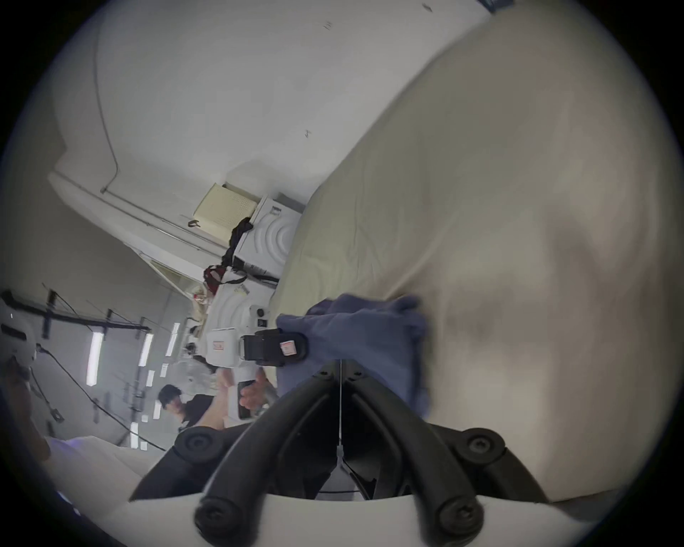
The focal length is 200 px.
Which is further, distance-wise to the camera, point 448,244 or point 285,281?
point 285,281

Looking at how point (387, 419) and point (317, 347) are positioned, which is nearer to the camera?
point (387, 419)

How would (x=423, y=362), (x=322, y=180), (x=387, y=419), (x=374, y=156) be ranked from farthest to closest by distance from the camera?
(x=322, y=180) > (x=374, y=156) > (x=423, y=362) > (x=387, y=419)

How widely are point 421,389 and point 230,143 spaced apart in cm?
167.9

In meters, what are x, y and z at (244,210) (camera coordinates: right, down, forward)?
(-0.808, -0.530, 1.508)

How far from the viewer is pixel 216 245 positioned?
6.328 feet

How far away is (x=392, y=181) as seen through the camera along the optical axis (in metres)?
0.371

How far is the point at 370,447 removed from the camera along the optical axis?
0.060m

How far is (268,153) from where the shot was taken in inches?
47.01

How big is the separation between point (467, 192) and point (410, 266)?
11.8 centimetres

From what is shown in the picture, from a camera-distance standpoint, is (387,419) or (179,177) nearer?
(387,419)

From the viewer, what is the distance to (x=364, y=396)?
2.80 inches

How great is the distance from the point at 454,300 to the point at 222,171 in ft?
6.204

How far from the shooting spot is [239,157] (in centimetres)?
124.1

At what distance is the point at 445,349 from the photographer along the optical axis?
0.166 metres

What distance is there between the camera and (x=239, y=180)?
147.7 centimetres

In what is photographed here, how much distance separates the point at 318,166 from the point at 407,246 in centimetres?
121.6

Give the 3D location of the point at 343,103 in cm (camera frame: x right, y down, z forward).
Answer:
(0.9, -88.4, 80.6)

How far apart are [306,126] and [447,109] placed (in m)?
0.976

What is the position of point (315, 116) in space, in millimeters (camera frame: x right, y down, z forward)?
(-147, -880, 905)

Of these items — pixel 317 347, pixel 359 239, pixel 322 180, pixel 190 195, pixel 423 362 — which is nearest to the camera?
pixel 423 362

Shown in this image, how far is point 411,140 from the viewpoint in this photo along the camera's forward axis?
36.5cm

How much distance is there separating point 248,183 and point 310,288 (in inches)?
55.68
